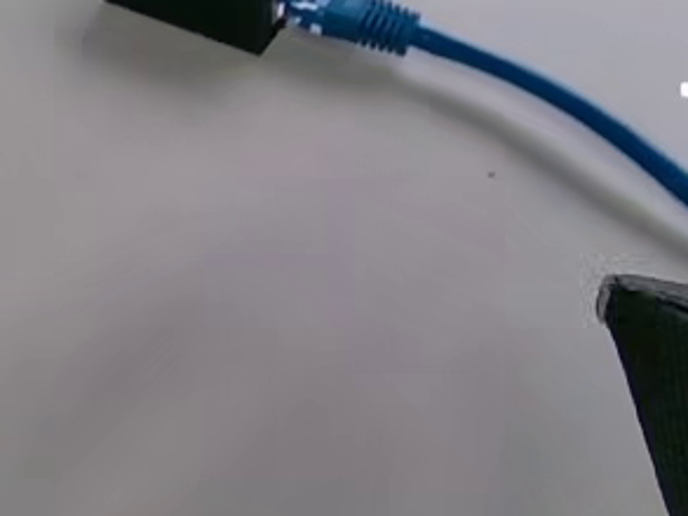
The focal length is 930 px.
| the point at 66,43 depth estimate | 221 mm |
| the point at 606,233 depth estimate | 192 mm |
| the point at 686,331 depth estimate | 93 mm |
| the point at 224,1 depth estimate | 213 mm |
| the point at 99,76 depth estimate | 215 mm |
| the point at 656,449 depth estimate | 99 mm |
